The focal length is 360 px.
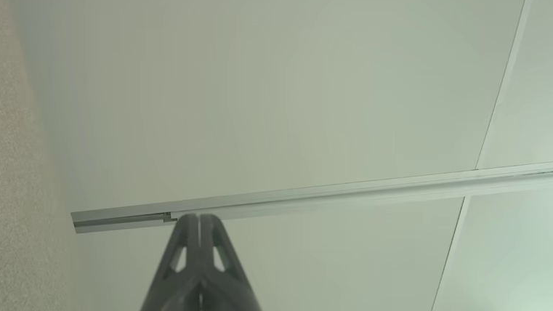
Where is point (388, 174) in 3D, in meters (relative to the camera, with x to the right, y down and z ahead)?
(0.156, 0.029, 0.550)

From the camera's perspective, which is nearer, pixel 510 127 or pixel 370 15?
pixel 370 15

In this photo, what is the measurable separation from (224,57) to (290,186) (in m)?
0.200

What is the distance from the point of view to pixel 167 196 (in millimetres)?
519

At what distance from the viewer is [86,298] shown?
1.376 feet

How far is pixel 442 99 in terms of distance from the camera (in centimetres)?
52.6

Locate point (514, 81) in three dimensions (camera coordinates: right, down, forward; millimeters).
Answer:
(331, -103, 572)

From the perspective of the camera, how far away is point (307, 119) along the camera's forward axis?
0.486 metres

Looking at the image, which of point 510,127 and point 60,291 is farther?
point 510,127

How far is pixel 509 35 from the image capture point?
0.538m

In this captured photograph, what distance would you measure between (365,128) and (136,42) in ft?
1.054

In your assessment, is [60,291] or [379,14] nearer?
[60,291]

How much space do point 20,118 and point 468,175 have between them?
0.603 metres

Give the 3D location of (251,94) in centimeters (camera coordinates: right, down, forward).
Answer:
(-3.1, -7.5, 45.7)

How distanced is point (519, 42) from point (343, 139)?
0.903 feet

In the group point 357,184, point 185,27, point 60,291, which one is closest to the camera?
point 60,291

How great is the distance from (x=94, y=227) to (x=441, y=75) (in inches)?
20.25

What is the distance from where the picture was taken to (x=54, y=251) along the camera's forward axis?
332 millimetres

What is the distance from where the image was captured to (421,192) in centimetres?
58.9

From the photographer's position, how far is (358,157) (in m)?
0.526

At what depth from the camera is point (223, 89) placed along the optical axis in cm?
44.8

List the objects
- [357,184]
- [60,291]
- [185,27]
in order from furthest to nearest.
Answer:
[357,184]
[185,27]
[60,291]

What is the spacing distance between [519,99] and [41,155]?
642mm
